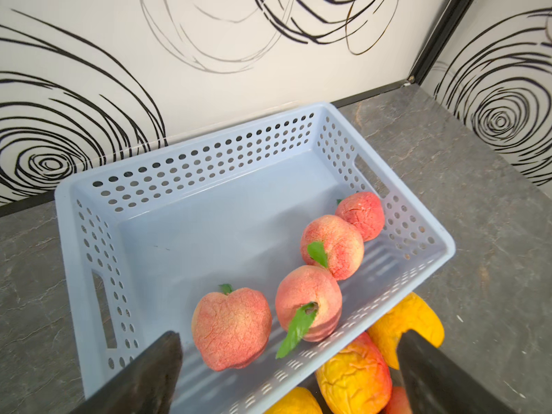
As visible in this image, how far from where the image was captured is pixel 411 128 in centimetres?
46.5

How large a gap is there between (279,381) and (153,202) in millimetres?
247

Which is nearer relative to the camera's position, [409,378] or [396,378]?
[409,378]

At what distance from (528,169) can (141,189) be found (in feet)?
2.387

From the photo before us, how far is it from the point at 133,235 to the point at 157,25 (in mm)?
238

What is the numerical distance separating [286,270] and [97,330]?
0.187 metres

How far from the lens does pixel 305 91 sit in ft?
1.523

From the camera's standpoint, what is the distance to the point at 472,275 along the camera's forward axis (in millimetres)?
319

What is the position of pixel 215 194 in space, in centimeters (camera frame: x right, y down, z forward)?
(-8.6, -1.6, 33.9)

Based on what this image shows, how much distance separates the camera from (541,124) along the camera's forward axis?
42.9cm

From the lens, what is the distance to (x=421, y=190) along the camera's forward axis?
0.388m

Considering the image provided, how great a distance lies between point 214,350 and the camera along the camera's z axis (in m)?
0.202

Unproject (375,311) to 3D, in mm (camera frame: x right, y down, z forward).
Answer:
(90, 88, 203)

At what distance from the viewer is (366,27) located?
430mm

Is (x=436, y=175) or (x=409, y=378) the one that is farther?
(x=436, y=175)

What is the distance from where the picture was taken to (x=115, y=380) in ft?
0.232

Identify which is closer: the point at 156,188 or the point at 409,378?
the point at 409,378

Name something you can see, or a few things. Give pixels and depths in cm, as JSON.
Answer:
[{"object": "pink peach", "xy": [232, 326], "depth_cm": 20.5}, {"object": "basket", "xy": [188, 146], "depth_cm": 28.1}]
